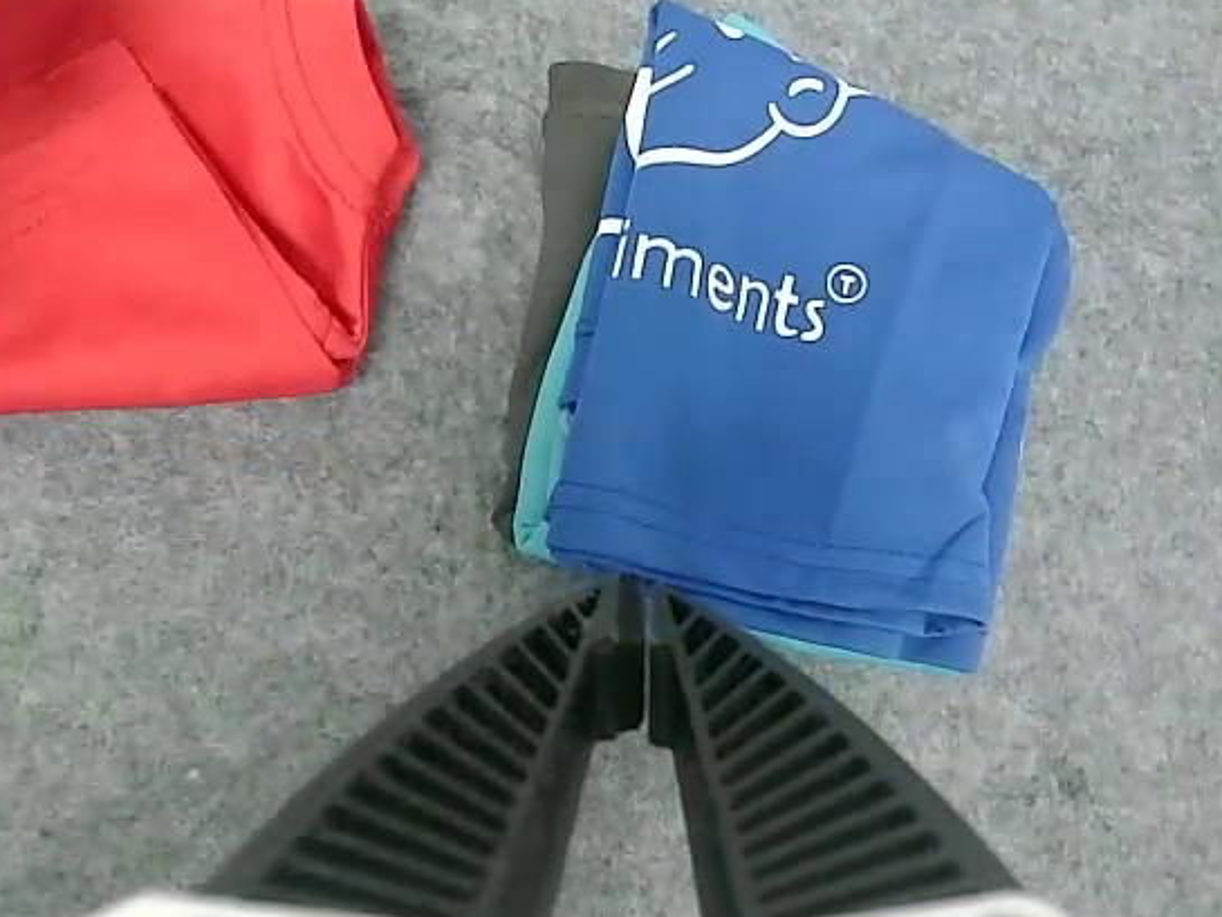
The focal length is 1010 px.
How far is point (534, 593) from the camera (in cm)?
30.4
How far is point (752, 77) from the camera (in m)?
0.294
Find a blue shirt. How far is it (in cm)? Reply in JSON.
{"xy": [801, 350], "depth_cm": 28.8}
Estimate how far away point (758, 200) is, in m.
0.289
